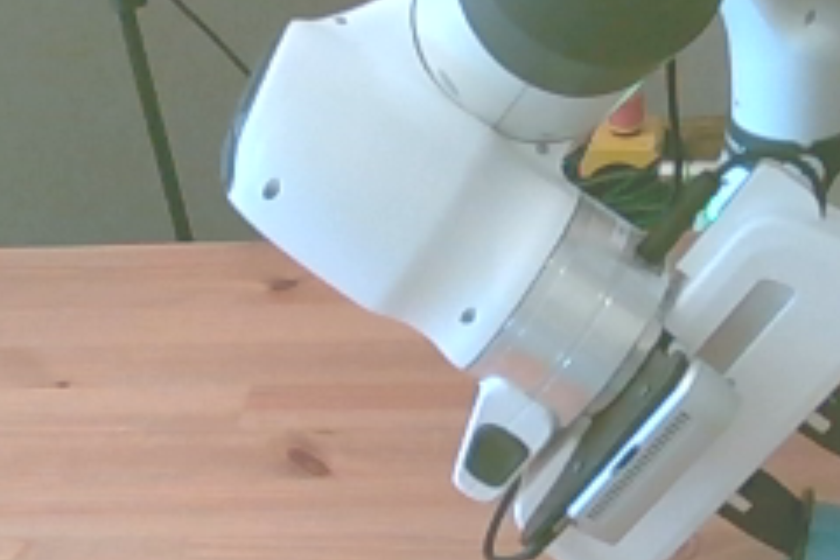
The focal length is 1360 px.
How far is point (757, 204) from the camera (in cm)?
50.8
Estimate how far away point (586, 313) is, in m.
0.51
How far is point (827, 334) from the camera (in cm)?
52.1
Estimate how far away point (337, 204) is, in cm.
49.6
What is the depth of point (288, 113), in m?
0.49
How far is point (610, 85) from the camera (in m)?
0.50
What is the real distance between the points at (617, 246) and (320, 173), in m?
0.12
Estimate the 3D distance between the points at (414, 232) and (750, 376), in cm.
14.3
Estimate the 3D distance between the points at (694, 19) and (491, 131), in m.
0.10
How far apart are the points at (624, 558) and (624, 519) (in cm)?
2.1
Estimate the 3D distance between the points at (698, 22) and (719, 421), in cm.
16.1
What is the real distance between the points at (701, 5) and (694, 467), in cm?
19.0
